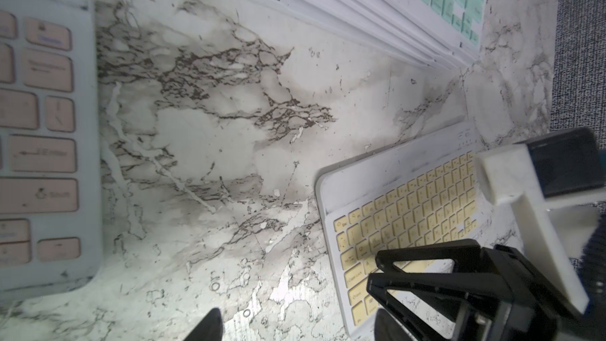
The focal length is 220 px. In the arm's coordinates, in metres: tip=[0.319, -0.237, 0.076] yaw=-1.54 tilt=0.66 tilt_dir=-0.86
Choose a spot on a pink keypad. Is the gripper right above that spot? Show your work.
Pink keypad: at (30, 145)
Going straight down, the gripper lands at: (243, 265)
Error right in the image ≈ -0.094 m
Error up in the image ≈ 0.070 m
Image right, in the arm's axes = (cos(yaw), sin(yaw)) = (cos(-1.54), sin(-1.54)) = (0.031, -1.000)
Image up, in the arm's axes = (-sin(yaw), cos(yaw)) = (1.000, 0.031)
Move = error right × image right + error up × image up = -0.094 × (0.031, -1.000) + 0.070 × (1.000, 0.031) = (0.067, 0.096) m
Target = tip + move = (0.319, -0.237) + (0.067, 0.096) = (0.386, -0.141) m
Distance to move = √(0.067² + 0.096²) = 0.117 m
Lined up (within 0.02 m)? 0.117 ≥ 0.02, so no
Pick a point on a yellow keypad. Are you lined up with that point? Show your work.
Yellow keypad: at (399, 203)
Going straight down, the gripper lands at: (243, 265)
Error right in the image ≈ 0.165 m
Error up in the image ≈ 0.029 m
Image right, in the arm's axes = (cos(yaw), sin(yaw)) = (cos(-1.54), sin(-1.54)) = (0.031, -1.000)
Image up, in the arm's axes = (-sin(yaw), cos(yaw)) = (1.000, 0.031)
Move = error right × image right + error up × image up = 0.165 × (0.031, -1.000) + 0.029 × (1.000, 0.031) = (0.034, -0.164) m
Target = tip + move = (0.319, -0.237) + (0.034, -0.164) = (0.353, -0.401) m
Distance to move = √(0.034² + (-0.164)²) = 0.167 m
Lined up (within 0.02 m)? 0.167 ≥ 0.02, so no
